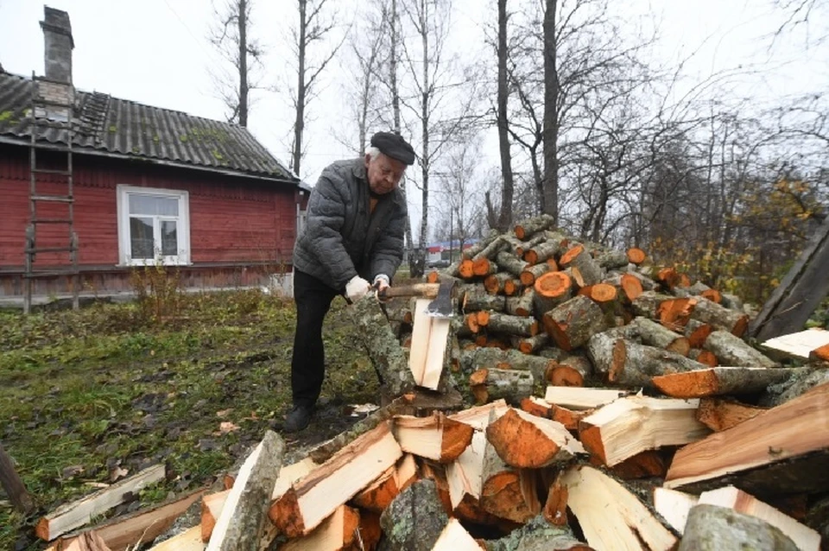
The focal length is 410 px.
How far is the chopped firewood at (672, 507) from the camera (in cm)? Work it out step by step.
Opposite edges: (654, 488), (692, 507)
Actual span ≈ 13.2 cm
Apparent span = √((692 − 654)² + (507 − 488)²) = 42 px
Depth = focal length × actual span / apparent span = 410 × 13.2 / 42 = 128.9 cm
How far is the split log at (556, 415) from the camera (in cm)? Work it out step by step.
Opposite edges: (520, 403), (583, 418)
Actual span ≈ 30.3 cm
Apparent span = √((583 − 520)² + (418 − 403)²) = 65 px
Depth = focal length × actual span / apparent span = 410 × 30.3 / 65 = 191.1 cm
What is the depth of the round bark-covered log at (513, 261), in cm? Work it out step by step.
Opposite edges: (496, 256), (524, 269)
Actual span ≈ 34.1 cm
Apparent span = √((524 − 496)² + (269 − 256)²) = 31 px
Depth = focal length × actual span / apparent span = 410 × 34.1 / 31 = 451.0 cm
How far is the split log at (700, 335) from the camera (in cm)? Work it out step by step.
Opposite edges: (703, 322), (691, 347)
Actual span ≈ 21.3 cm
Apparent span = √((703 − 691)² + (347 − 322)²) = 28 px
Depth = focal length × actual span / apparent span = 410 × 21.3 / 28 = 311.9 cm
